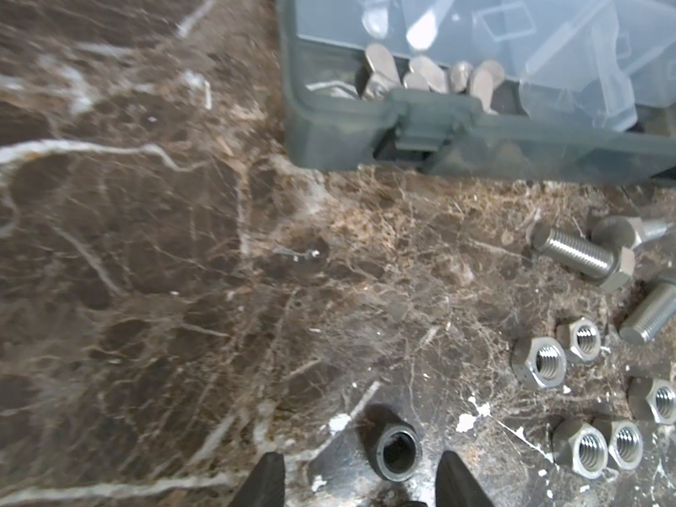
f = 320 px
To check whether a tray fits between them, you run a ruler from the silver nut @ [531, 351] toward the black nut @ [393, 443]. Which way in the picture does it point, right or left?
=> Left
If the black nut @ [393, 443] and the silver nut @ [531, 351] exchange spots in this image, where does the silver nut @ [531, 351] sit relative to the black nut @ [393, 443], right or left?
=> Left
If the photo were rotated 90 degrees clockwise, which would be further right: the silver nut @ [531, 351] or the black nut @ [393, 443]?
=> The silver nut
